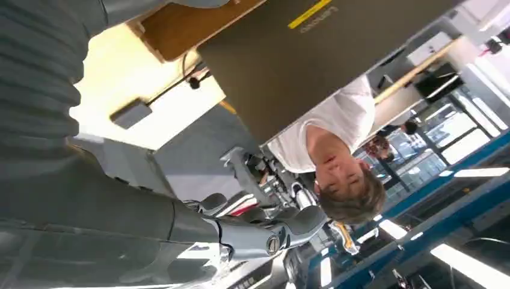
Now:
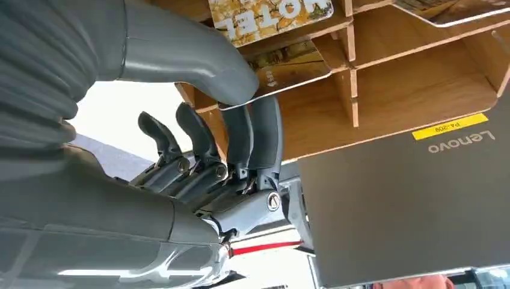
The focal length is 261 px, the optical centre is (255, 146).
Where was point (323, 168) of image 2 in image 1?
[236, 73]
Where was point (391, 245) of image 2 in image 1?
[294, 98]
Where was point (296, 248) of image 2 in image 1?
hidden
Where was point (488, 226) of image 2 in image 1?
[344, 61]
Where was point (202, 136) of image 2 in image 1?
moved
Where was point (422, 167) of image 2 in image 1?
[300, 44]
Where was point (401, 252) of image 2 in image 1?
[301, 99]
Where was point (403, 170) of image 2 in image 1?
[289, 51]
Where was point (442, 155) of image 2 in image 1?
[310, 32]
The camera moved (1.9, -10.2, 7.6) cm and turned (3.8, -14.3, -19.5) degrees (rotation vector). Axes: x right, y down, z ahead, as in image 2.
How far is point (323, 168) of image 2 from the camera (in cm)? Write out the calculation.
Same point in image 1: (236, 73)
Lens distortion: small
Corrected for the turn = (236, 73) rotated by (-3.8, 14.3, 19.5) degrees = (323, 99)
Disparity in y = 99 - 168 = -69 px
Pixels from centre = 99 - 146 = -47 px
Depth = (focal length * move down - pixels from centre * move ahead) / disparity = (261 * (-10.2) - (-47) * 7.6) / (-69) = (-2662.2 - (-357.2)) / (-69) = -2305 / (-69) = 33.4 cm
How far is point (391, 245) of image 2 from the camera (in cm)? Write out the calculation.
Same point in image 1: (294, 98)
Lens distortion: small
Corrected for the turn = (294, 98) rotated by (-3.8, 14.3, 19.5) degrees = (375, 141)
Disparity in y = 141 - 245 = -104 px
Pixels from centre = 141 - 146 = -5 px
Depth = (focal length * move down - pixels from centre * move ahead) / disparity = (261 * (-10.2) - (-5) * 7.6) / (-104) = (-2662.2 - (-38)) / (-104) = -2624.2 / (-104) = 25.2 cm
